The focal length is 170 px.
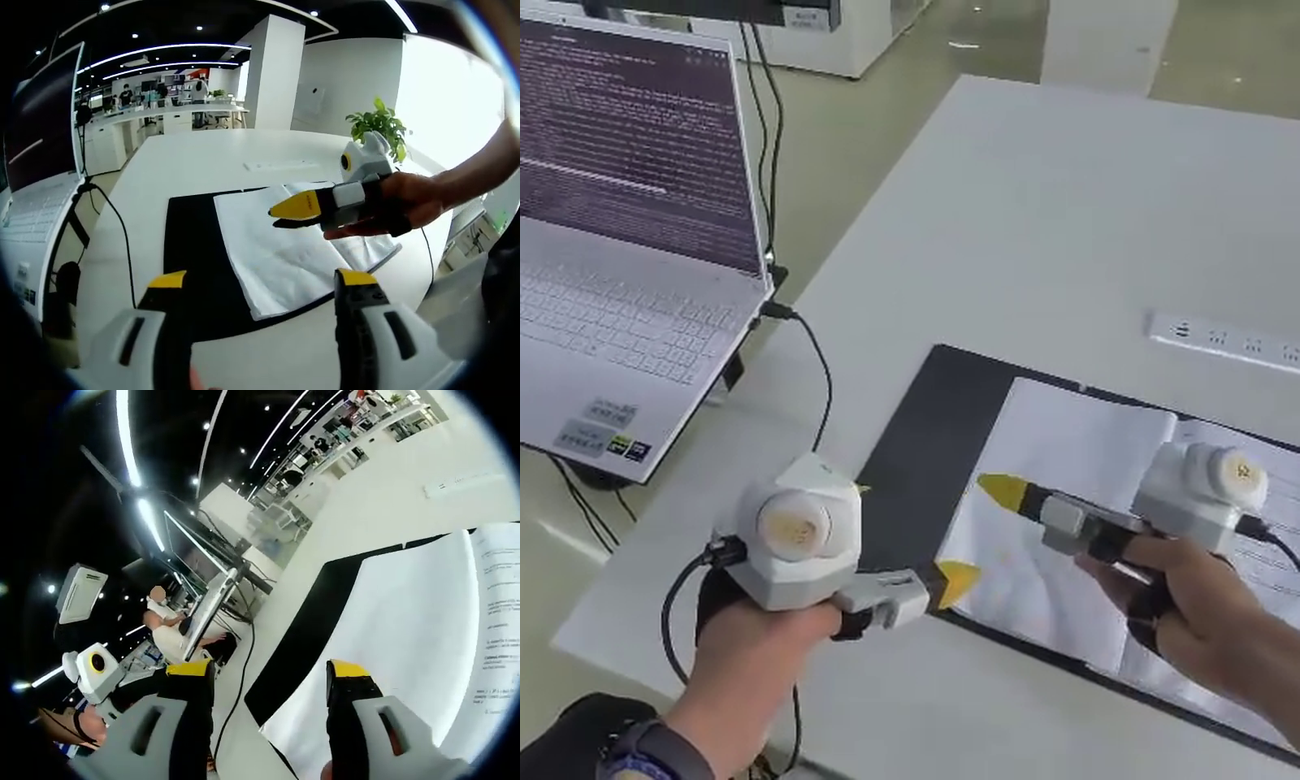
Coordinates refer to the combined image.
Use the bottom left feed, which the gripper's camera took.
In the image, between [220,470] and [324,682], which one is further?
[220,470]

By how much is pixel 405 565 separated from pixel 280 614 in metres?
0.277

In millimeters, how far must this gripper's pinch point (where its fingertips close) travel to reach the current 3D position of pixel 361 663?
98

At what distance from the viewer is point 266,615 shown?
1.436 ft

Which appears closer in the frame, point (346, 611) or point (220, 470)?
point (346, 611)

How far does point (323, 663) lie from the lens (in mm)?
191

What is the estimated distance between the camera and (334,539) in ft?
1.276

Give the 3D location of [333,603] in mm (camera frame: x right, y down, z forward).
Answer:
(104, 23, 252)

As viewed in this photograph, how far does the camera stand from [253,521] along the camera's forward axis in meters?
3.719

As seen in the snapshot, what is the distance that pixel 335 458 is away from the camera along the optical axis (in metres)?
1.696

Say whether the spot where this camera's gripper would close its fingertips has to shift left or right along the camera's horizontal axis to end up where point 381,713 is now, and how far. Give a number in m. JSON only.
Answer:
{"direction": "right", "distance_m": 0.047}

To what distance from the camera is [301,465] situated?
3794 millimetres

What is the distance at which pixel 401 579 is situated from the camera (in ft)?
0.518

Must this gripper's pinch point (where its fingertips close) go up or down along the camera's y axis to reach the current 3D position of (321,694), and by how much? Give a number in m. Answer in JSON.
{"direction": "down", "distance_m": 0.057}

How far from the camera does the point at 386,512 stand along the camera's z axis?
0.256 m

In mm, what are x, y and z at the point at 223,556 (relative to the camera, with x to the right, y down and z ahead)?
(-114, -84, 441)

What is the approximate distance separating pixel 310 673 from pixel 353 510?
1.355ft

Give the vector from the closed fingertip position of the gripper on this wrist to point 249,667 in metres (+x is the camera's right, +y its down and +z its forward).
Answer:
(-0.039, 0.102, 0.204)

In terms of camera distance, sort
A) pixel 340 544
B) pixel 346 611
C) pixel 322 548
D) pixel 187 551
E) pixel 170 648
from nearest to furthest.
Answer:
pixel 346 611
pixel 340 544
pixel 322 548
pixel 187 551
pixel 170 648

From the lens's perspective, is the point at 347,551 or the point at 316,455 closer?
the point at 347,551

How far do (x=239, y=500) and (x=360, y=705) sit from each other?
15.881 feet

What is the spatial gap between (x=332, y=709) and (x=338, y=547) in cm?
33.7

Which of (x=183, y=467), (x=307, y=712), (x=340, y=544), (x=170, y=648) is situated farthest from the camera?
(x=183, y=467)

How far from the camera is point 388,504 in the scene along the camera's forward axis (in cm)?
26.2

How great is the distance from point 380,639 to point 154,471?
3.686m

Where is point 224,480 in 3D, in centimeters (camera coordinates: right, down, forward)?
(-120.0, -311.5, 409.2)

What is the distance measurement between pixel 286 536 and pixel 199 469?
251.1cm
